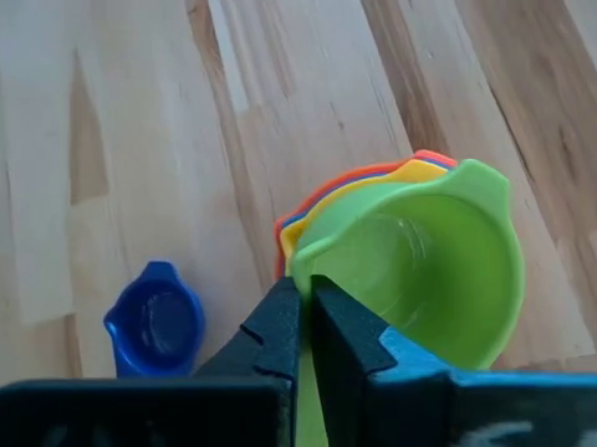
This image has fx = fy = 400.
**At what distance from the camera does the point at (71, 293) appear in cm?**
24.7 cm.

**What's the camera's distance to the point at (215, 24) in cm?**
25.4 cm.

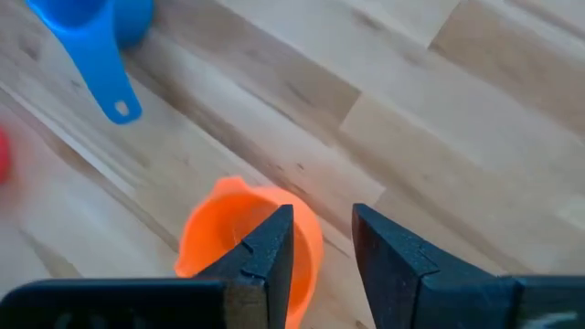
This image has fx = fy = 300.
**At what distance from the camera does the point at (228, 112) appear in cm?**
22.7 cm.

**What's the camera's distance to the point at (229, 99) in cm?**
22.6 cm.

